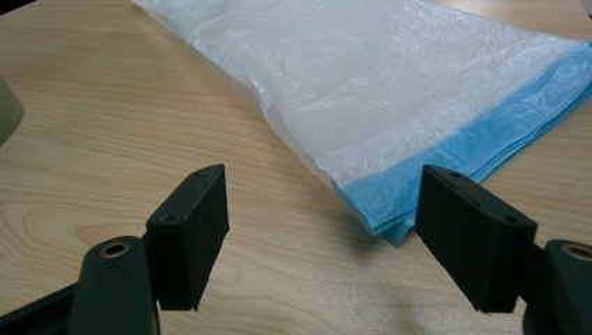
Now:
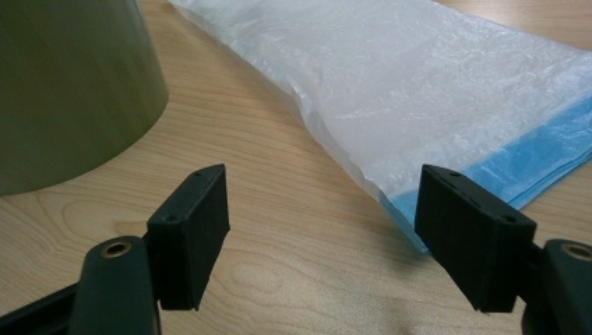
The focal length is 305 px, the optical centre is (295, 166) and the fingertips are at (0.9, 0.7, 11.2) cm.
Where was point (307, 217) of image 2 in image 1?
[267, 209]
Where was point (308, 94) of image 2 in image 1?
[267, 88]
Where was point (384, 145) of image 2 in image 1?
[342, 134]
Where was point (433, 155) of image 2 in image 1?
[389, 141]
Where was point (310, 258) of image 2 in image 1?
[269, 249]
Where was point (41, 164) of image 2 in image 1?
out of view
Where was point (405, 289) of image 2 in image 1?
[361, 273]
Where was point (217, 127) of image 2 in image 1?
[182, 127]
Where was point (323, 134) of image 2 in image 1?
[281, 127]
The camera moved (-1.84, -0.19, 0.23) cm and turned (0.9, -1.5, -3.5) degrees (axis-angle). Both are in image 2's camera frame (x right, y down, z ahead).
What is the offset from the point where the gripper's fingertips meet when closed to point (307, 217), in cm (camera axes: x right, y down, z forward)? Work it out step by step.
Match in image 1: (267, 209)
Lens distortion: small
With the camera's turn undone = (267, 209) rotated by (-0.9, 1.5, 3.5) degrees = (272, 212)
Shift in x = 272 - 307 = -35 px
Pixels from centre = 272 - 295 = -23 px
Depth = (focal length · move right - pixels from centre · move ahead) / shift = (305 · (-1.84) - (-23) · 0.23) / (-35) = (-561.2 - (-5.29)) / (-35) = -555.91 / (-35) = 15.9 cm
Right of the camera = (x - centre x) · depth / focal length = (307 - 295) · 15.9 / 305 = 0.6 cm
Down from the camera = (y - centre y) · depth / focal length = (217 - 166) · 15.9 / 305 = 2.7 cm
Offset = (right, down, depth) - fingertips = (0.6, 2.7, 15.9) - (0.9, 0.7, 11.2) = (-0.3, 2.0, 4.7) cm
Between the fingers? no
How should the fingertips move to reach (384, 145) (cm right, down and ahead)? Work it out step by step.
Match in image 1: (342, 134)
Lens distortion: small
With the camera's turn undone = (342, 134) rotated by (-0.9, 1.5, 3.5) degrees = (352, 142)
Shift in x = 352 - 384 = -32 px
Pixels from centre = 352 - 295 = 57 px
Depth = (focal length · move right - pixels from centre · move ahead) / shift = (305 · (-1.84) - 57 · 0.23) / (-32) = (-561.2 - 13.11) / (-32) = -574.31 / (-32) = 17.9 cm
Right of the camera = (x - centre x) · depth / focal length = (384 - 295) · 17.9 / 305 = 5.2 cm
Down from the camera = (y - centre y) · depth / focal length = (145 - 166) · 17.9 / 305 = -1.2 cm
Offset = (right, down, depth) - fingertips = (5.2, -1.2, 17.9) - (0.9, 0.7, 11.2) = (4.3, -1.9, 6.7) cm
Between the fingers? no
